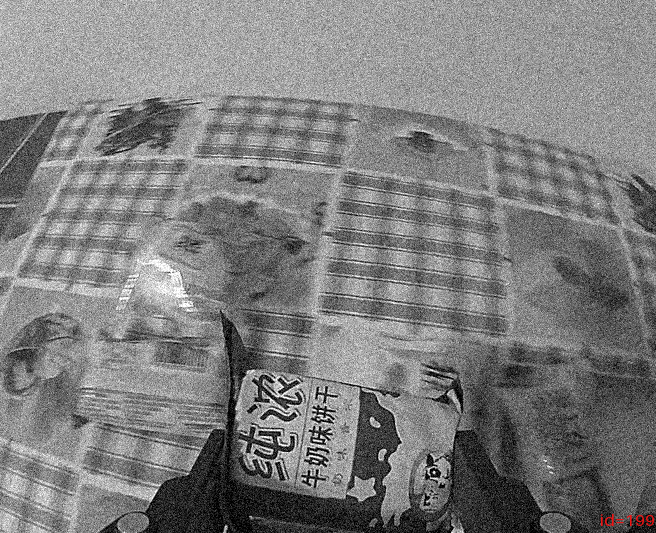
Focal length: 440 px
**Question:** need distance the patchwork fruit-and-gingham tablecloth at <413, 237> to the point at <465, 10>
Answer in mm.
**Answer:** 200 millimeters

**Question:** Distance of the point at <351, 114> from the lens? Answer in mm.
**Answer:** 373 millimeters

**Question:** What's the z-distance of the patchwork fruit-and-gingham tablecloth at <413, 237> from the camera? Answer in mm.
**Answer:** 304 millimeters

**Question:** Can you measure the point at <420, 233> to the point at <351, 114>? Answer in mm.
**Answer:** 138 millimeters

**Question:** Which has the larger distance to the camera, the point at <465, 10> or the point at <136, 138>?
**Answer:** the point at <136, 138>

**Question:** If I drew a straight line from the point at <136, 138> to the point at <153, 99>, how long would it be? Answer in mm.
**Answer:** 56 millimeters

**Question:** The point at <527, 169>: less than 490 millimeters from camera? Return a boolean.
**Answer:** true

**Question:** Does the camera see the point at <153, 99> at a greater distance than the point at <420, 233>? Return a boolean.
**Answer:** true

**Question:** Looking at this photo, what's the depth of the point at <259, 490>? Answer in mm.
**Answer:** 95 millimeters

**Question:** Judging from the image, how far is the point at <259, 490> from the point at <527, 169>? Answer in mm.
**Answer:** 347 millimeters

